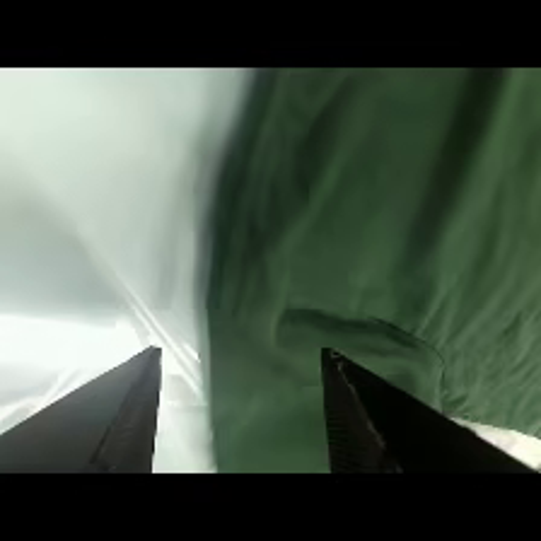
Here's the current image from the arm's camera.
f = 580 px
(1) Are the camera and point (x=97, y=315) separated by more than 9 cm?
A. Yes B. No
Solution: A.
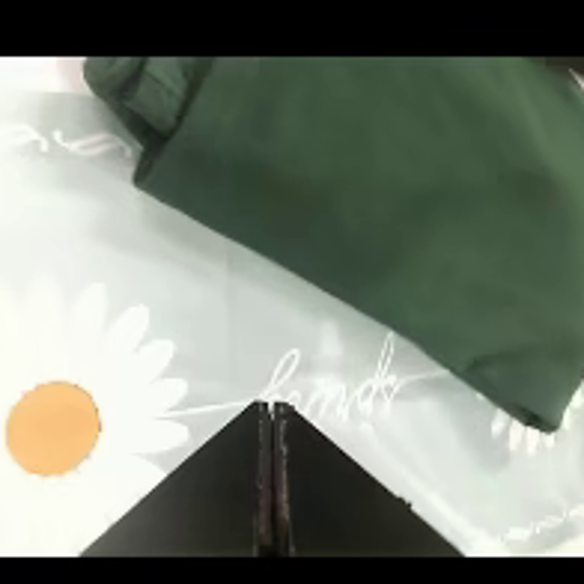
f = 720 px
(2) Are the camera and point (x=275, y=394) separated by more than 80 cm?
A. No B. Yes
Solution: A.
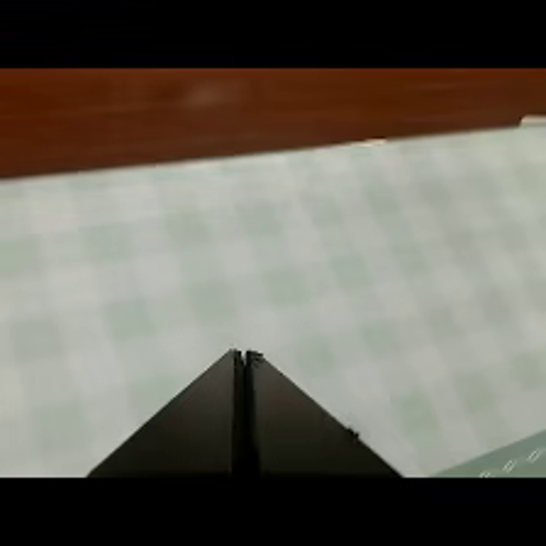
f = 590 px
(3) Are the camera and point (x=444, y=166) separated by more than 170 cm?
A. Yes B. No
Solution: B.
